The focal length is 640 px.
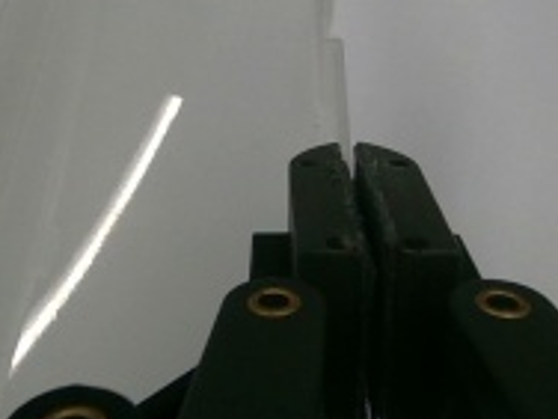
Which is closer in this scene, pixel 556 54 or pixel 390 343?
pixel 390 343

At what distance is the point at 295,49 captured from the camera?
0.636 feet

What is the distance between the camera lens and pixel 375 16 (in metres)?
0.189

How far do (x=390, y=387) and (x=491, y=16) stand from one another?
13.6 centimetres

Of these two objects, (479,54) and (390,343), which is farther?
(479,54)

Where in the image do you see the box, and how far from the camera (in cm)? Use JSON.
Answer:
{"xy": [31, 96], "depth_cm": 20.6}

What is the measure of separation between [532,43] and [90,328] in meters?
0.141

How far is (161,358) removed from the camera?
15.5cm

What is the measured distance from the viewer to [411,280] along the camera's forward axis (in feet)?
0.248

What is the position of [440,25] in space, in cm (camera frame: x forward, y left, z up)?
(18.3, -4.7, 5.4)

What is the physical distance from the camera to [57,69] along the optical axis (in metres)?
0.208

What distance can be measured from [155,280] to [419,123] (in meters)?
0.080

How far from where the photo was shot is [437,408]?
7.9 cm

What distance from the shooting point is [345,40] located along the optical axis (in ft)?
0.612

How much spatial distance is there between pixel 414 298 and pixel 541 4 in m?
0.138

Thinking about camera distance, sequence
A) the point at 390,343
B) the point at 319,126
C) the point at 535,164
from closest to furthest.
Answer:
the point at 390,343 < the point at 535,164 < the point at 319,126

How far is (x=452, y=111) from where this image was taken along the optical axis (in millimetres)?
169

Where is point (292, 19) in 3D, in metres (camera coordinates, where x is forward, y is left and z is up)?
(0.199, -0.004, 0.060)
